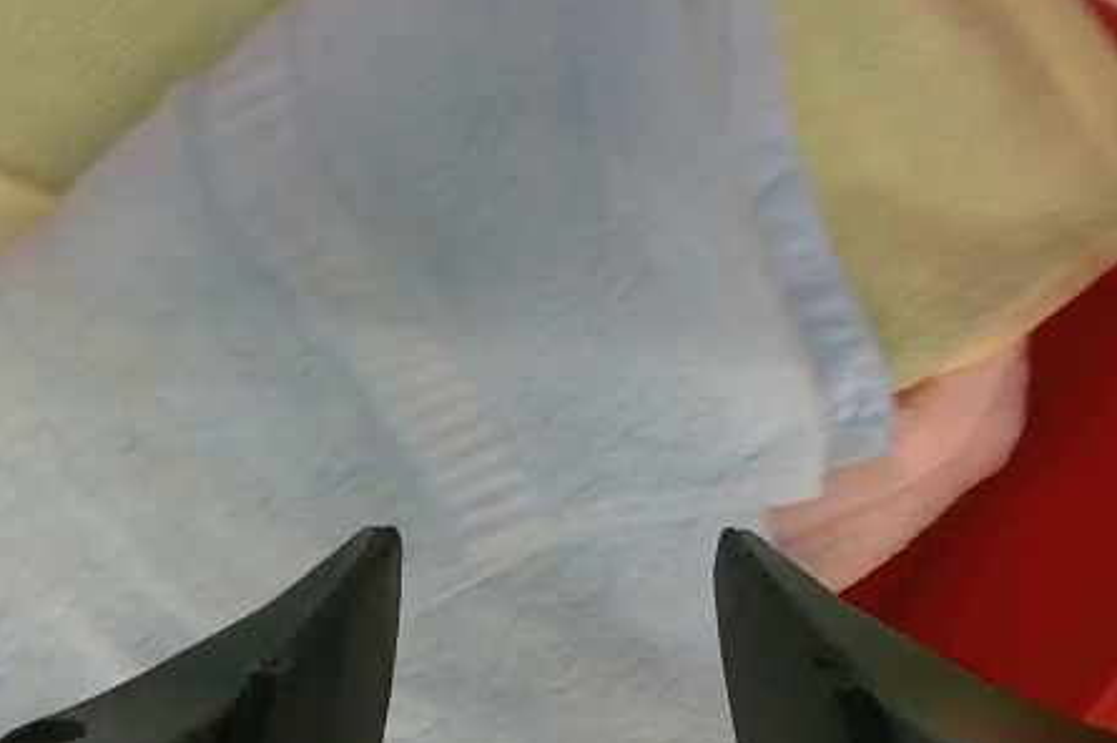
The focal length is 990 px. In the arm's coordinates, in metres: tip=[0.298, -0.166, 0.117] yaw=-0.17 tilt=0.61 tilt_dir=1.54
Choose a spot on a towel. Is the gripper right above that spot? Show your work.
Towel: at (465, 267)
Spot straight below the gripper: (584, 455)
Offset right in the image ≈ -0.019 m
Offset up in the image ≈ 0.040 m
Image right, in the arm's axes = (cos(yaw), sin(yaw)) = (cos(-0.17), sin(-0.17)) = (0.986, -0.169)
Image up, in the arm's axes = (-sin(yaw), cos(yaw)) = (0.169, 0.986)
Move = offset right × image right + offset up × image up = -0.019 × (0.986, -0.169) + 0.040 × (0.169, 0.986) = (-0.012, 0.043) m
Target = tip + move = (0.298, -0.166) + (-0.012, 0.043) = (0.286, -0.123) m
Distance to move = √((-0.012)² + 0.043²) = 0.045 m
Lined up (within 0.02 m)? 0.045 ≥ 0.02, so no
